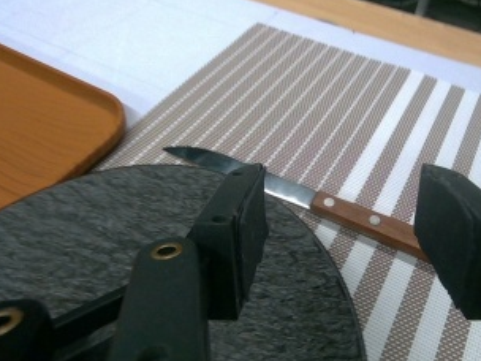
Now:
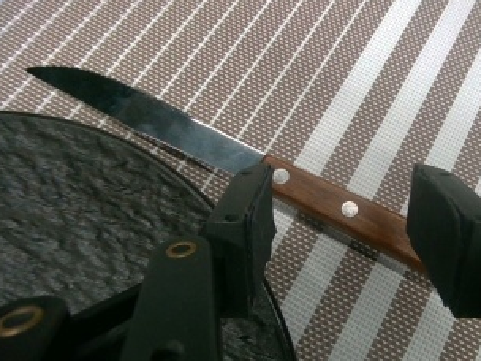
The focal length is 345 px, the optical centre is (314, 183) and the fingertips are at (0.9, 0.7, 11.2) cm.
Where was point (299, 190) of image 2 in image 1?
[341, 210]
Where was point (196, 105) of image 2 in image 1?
[272, 163]
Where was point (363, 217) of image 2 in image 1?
[385, 224]
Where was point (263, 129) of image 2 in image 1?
[316, 175]
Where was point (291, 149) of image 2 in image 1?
[335, 186]
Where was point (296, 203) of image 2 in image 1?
[340, 218]
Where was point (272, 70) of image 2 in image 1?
[322, 138]
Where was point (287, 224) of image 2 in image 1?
[333, 235]
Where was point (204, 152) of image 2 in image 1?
[278, 192]
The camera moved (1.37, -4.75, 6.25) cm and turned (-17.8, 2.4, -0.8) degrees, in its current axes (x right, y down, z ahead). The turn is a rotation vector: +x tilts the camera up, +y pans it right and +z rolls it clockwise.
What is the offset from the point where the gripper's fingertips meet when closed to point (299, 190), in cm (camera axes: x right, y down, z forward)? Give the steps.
In image 1: (341, 210)
Lens distortion: small
With the camera's turn undone = (341, 210) rotated by (17.8, -2.4, 0.8) degrees = (327, 102)
Disparity in y = 102 - 190 = -88 px
Pixels from centre = 102 - 183 = -81 px
Depth = (focal length * move down - pixels from centre * move ahead) / disparity = (345 * (-4.75) - (-81) * 6.25) / (-88) = (-1638.75 - (-506.25)) / (-88) = -1132.5 / (-88) = 12.9 cm
Right of the camera = (x - centre x) * depth / focal length = (299 - 314) * 12.9 / 345 = -0.6 cm
Down from the camera = (y - centre y) * depth / focal length = (190 - 183) * 12.9 / 345 = 0.3 cm
Offset = (right, down, depth) - fingertips = (-0.6, 0.3, 12.9) - (0.9, 0.7, 11.2) = (-1.5, -0.4, 1.7) cm
If I closed now, would that point be between the fingertips? no
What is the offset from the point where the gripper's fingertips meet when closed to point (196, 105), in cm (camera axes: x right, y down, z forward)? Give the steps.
In image 1: (272, 163)
Lens distortion: small
With the camera's turn undone = (272, 163) rotated by (17.8, -2.4, 0.8) degrees = (255, 48)
Disparity in x = 255 - 196 = 59 px
Pixels from centre = 255 - 314 = -59 px
Depth = (focal length * move right - pixels from centre * move ahead) / disparity = (345 * 1.37 - (-59) * 6.25) / 59 = (472.65 - (-368.75)) / 59 = 841.4 / 59 = 14.3 cm
Right of the camera = (x - centre x) * depth / focal length = (196 - 314) * 14.3 / 345 = -4.9 cm
Down from the camera = (y - centre y) * depth / focal length = (105 - 183) * 14.3 / 345 = -3.2 cm
Offset = (right, down, depth) - fingertips = (-4.9, -3.2, 14.3) - (0.9, 0.7, 11.2) = (-5.8, -3.9, 3.1) cm
If I closed now, would that point be between the fingertips? no
